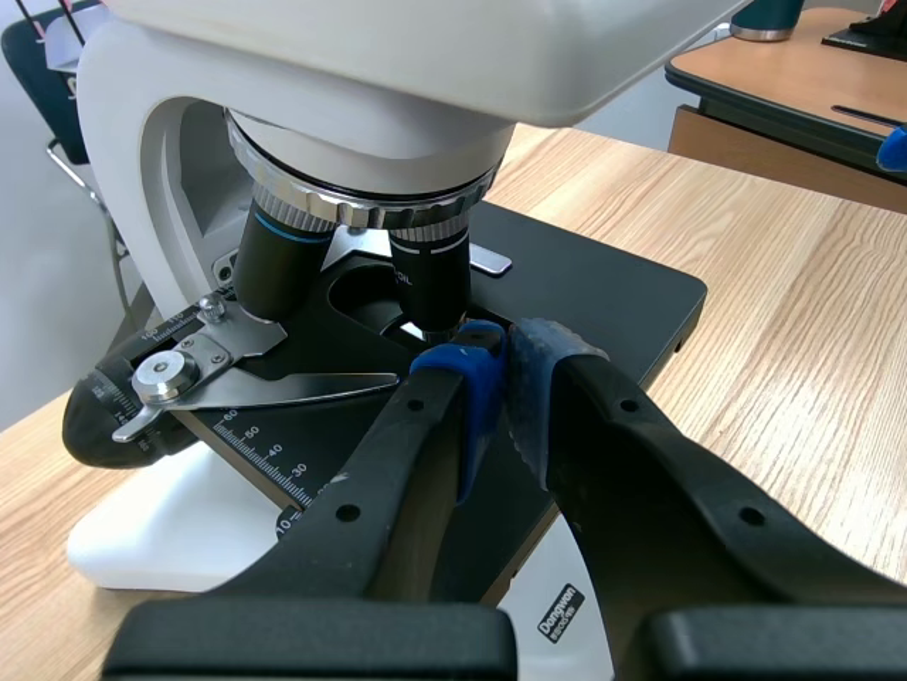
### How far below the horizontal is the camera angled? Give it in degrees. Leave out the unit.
44

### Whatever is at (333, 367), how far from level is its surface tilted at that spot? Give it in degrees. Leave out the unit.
3

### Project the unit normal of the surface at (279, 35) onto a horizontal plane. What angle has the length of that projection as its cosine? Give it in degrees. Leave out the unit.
1

